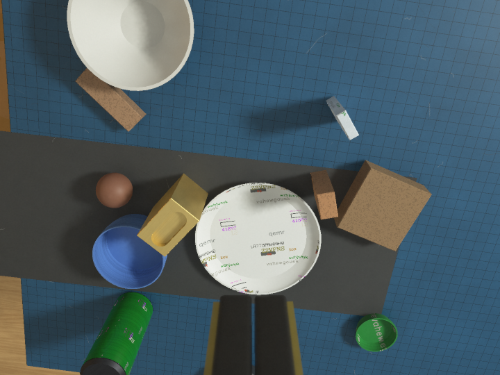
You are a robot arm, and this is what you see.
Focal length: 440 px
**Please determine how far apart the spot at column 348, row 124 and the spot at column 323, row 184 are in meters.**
0.09 meters

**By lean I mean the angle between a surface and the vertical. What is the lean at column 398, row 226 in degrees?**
90°

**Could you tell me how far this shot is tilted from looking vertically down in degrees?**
22°

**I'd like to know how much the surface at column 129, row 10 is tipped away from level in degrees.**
1°

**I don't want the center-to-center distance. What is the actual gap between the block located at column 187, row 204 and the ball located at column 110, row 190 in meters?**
0.03 meters

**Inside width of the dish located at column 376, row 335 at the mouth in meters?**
0.05 meters

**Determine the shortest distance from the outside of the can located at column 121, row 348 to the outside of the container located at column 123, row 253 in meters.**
0.03 meters

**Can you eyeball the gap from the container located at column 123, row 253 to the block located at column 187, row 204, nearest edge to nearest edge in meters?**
0.01 meters

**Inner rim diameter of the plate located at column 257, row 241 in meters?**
0.16 meters

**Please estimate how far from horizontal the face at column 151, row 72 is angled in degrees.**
53°

